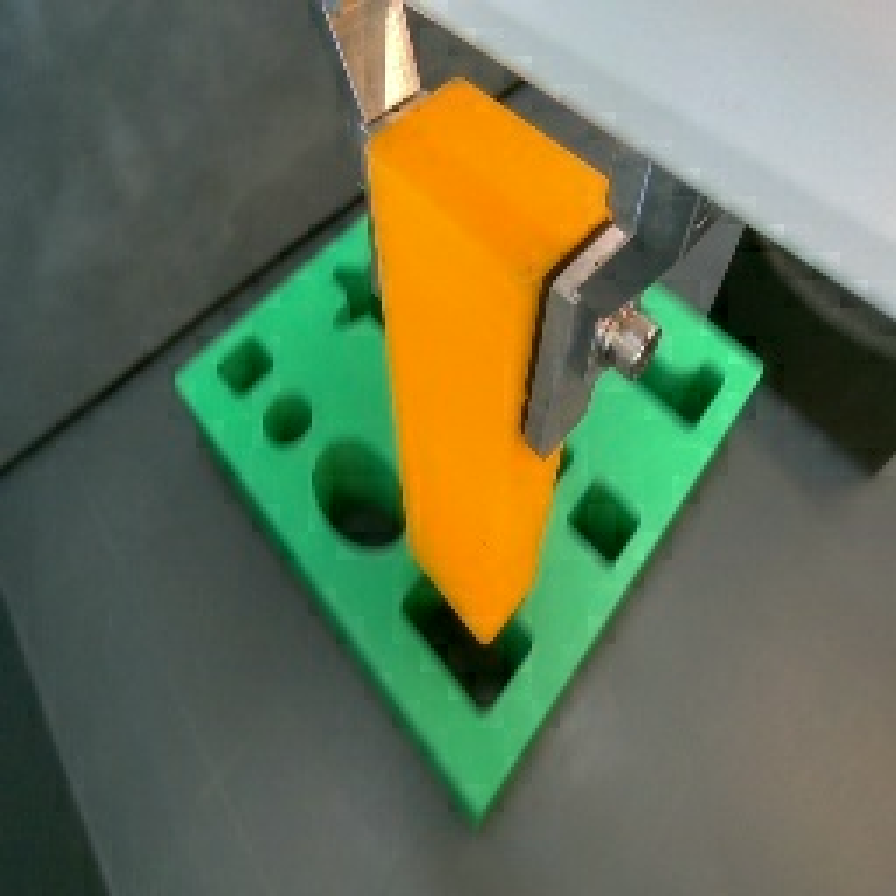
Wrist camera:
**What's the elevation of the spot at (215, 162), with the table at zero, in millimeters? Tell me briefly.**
The spot at (215, 162) is 51 mm above the table.

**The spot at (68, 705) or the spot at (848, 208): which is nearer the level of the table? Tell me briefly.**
Of the spot at (68, 705) and the spot at (848, 208), the spot at (68, 705) is lower.

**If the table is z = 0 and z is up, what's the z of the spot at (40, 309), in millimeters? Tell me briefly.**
The spot at (40, 309) is 43 mm above the table.

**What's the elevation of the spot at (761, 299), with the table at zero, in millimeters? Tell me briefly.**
Measured up from the table, the spot at (761, 299) is at 41 mm.

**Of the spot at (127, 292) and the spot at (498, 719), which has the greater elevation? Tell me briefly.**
Of the spot at (127, 292) and the spot at (498, 719), the spot at (498, 719) is higher.

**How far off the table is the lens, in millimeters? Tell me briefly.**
The lens's height over the table is 281 mm.

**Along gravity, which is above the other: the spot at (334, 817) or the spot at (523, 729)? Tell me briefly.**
Of the spot at (334, 817) and the spot at (523, 729), the spot at (523, 729) is higher.

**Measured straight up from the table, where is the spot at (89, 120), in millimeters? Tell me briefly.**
The spot at (89, 120) is 89 mm above the table.

